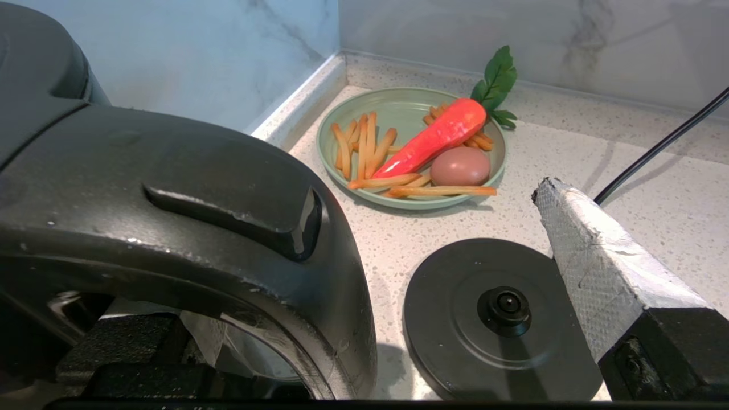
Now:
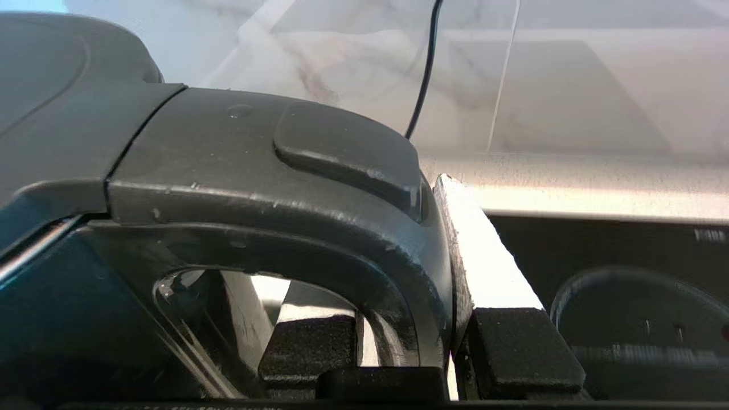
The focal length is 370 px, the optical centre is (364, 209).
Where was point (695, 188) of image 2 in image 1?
out of view
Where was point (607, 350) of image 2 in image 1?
out of view
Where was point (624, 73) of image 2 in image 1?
out of view
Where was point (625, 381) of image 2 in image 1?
out of view
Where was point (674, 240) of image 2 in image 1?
out of view
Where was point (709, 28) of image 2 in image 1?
out of view
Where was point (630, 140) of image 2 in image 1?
out of view
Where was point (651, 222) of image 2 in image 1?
out of view
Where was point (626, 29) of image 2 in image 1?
out of view
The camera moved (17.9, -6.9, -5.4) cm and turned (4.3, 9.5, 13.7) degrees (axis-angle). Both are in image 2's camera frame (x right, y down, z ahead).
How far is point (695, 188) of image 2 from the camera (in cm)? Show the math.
Match in image 1: out of view, so can't triangulate
Depth ≈ 47.5 cm
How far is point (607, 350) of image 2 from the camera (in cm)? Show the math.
Match in image 1: out of view, so can't triangulate
Depth ≈ 33.3 cm
